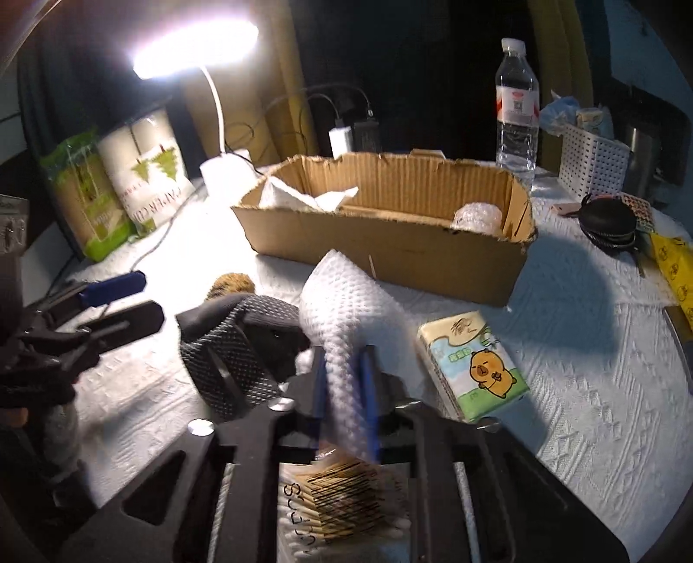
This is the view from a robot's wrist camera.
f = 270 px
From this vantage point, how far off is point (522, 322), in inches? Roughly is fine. 7 inches from the camera.
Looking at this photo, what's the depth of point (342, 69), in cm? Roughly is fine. Maybe 61 centimetres.
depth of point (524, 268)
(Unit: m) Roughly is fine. 0.20 metres, roughly.
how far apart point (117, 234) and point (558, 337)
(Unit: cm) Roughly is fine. Estimated: 65 centimetres.
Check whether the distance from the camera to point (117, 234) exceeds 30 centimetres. yep
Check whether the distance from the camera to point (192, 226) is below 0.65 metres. yep
